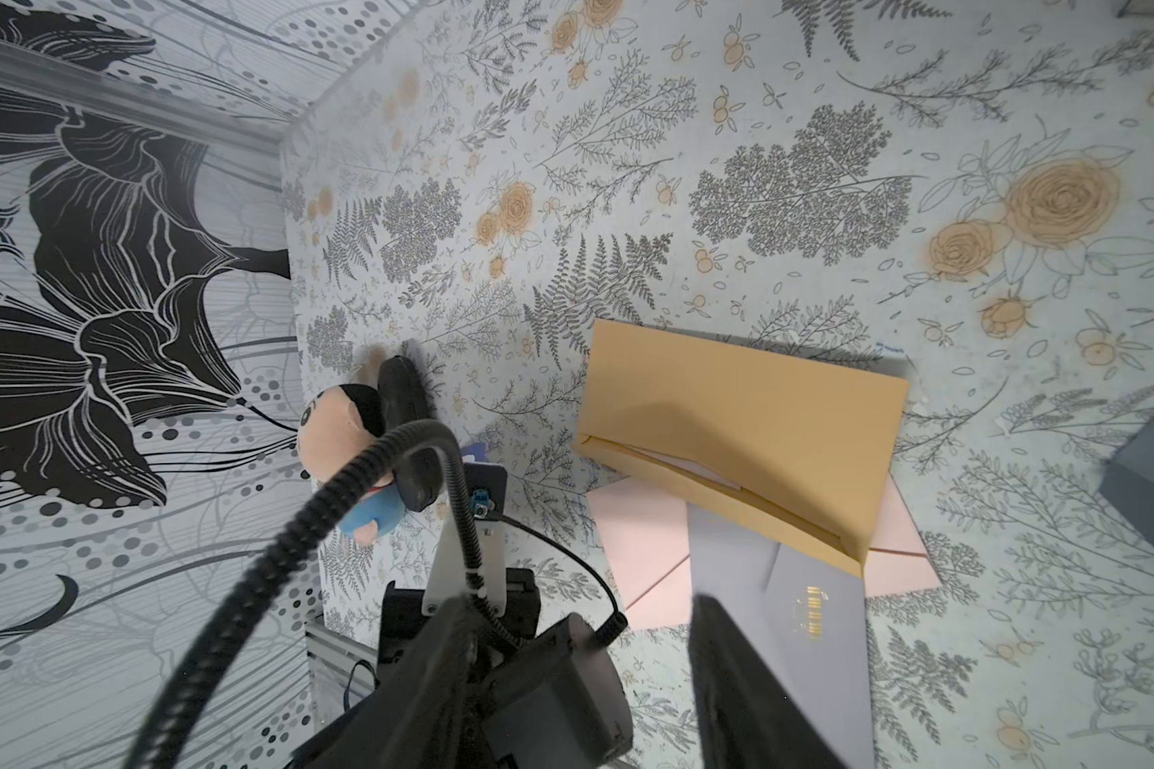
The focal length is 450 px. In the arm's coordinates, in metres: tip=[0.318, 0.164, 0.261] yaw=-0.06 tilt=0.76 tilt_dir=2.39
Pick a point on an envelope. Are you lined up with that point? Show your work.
Envelope: at (790, 424)
Going straight down, the gripper lands at: (801, 449)
Gap right in the picture ≈ -0.008 m
Gap up in the picture ≈ 0.014 m
Picture right, in the arm's axes = (cos(yaw), sin(yaw)) = (cos(-0.06), sin(-0.06)) = (0.998, -0.060)
Picture up, in the arm's axes = (-sin(yaw), cos(yaw)) = (0.060, 0.998)
Move = gap right × picture right + gap up × picture up = -0.008 × (0.998, -0.060) + 0.014 × (0.060, 0.998) = (-0.007, 0.014) m
New position = tip + move = (0.318, 0.164) + (-0.007, 0.014) = (0.311, 0.178) m
Distance to move = √((-0.007)² + 0.014²) = 0.016 m
Lined up (within 0.02 m)? 0.016 < 0.02, so yes
